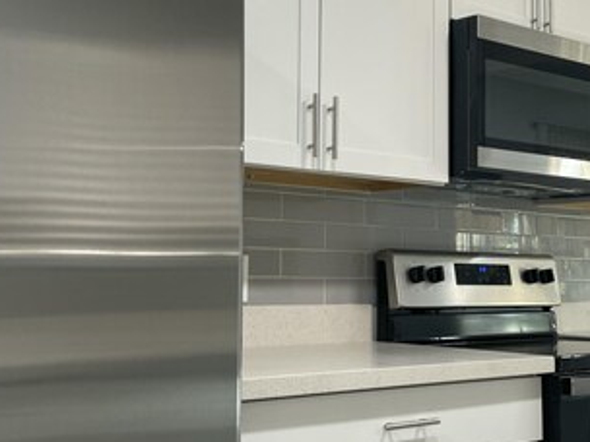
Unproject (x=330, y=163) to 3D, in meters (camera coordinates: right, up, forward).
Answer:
(0.09, 0.14, 2.26)

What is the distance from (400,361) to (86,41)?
107 cm

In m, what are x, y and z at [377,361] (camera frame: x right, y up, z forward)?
(0.18, -0.30, 2.07)

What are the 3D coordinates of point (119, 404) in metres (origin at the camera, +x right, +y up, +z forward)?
(-0.24, -0.25, 1.34)

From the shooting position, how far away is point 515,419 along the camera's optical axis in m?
2.17

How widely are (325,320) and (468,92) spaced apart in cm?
74

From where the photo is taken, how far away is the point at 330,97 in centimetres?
227

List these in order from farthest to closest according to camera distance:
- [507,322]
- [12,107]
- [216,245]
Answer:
[507,322]
[216,245]
[12,107]

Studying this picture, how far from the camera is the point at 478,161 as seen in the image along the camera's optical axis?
248 cm

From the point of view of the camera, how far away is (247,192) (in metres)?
2.52

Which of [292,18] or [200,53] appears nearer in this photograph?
[200,53]

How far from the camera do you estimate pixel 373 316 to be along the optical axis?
8.99 feet

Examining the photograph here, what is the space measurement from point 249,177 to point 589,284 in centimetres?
158

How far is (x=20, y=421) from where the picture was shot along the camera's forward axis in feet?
4.06

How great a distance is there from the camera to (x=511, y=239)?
10.3 feet

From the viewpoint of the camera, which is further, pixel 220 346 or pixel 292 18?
pixel 292 18

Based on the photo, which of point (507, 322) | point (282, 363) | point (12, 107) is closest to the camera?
point (12, 107)

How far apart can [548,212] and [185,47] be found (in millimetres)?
2127

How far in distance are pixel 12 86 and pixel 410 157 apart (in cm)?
136

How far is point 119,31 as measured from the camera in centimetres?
136

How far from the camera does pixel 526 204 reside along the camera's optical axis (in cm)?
317

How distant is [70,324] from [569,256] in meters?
2.41

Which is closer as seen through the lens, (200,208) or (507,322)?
(200,208)
